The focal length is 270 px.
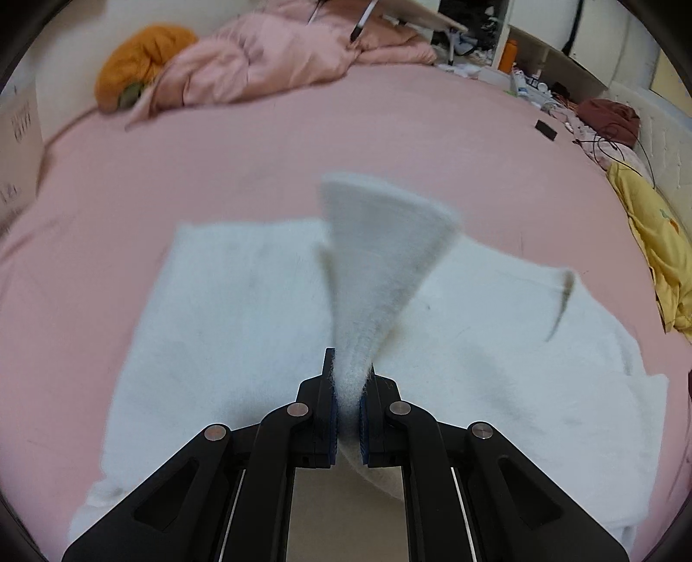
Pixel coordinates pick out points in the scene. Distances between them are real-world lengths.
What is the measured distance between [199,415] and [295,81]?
1.764ft

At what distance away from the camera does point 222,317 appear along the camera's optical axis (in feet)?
0.467

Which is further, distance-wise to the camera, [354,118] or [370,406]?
[354,118]

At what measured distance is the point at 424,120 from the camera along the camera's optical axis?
362 mm

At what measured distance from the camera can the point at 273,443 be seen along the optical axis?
6.1 cm

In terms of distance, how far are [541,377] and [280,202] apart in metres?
0.252

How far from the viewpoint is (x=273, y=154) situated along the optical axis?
26.4cm

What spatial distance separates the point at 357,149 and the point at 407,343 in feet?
0.785

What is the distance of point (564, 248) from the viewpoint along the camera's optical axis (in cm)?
23.3

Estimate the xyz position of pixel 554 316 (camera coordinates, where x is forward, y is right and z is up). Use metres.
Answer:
(0.170, 0.176, -0.022)

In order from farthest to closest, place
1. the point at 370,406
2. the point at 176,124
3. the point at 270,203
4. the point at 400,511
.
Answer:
the point at 176,124, the point at 270,203, the point at 400,511, the point at 370,406

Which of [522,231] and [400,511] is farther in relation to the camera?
[522,231]

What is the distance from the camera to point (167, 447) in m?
0.098

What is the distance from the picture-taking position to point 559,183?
32.8 cm

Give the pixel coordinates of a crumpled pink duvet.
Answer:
[260,65]

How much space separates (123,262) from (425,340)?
9.67 inches

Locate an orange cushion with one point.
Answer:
(139,61)

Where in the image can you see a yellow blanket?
(658, 255)

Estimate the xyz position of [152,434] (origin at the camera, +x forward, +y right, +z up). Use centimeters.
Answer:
(10.0, -10.2, -7.7)

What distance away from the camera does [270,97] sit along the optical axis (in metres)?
0.378
